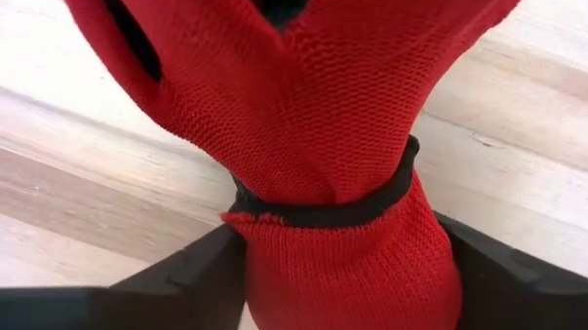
- displacement to the red knitted glove near (312, 137), fingertip origin, gripper axes
Report lengths in mm.
- 10 mm left / 38 mm up / 29 mm back
- Give the horizontal offset in the image from the fingertips to the red knit gloves near (292, 118). Report lengths in mm.
- 14 mm left
- How far from the camera would you say the red knit gloves near (292, 118) is, in mm?
- 67 mm
- From the end effector's own viewpoint, up or down to point at the red knit gloves near (292, 118)?
- up
